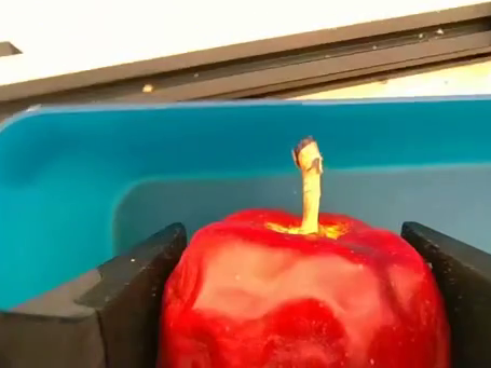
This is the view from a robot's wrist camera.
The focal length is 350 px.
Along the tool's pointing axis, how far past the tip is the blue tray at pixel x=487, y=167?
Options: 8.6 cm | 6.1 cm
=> 6.1 cm
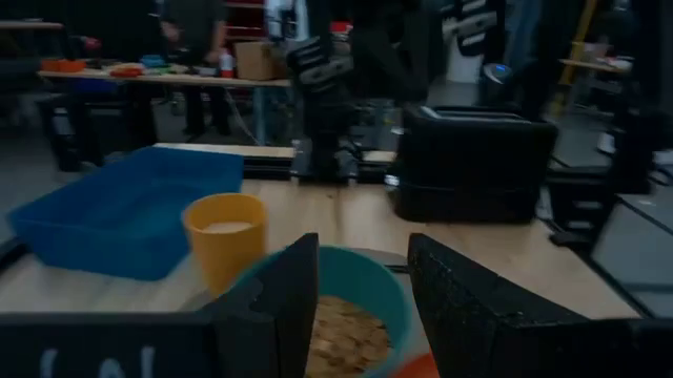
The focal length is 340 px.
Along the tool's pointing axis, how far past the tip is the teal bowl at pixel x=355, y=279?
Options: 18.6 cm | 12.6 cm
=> 18.6 cm
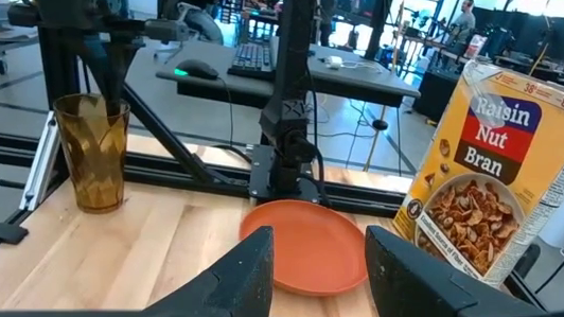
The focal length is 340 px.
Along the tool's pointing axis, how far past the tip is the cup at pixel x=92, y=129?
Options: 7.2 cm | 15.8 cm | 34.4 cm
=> 34.4 cm
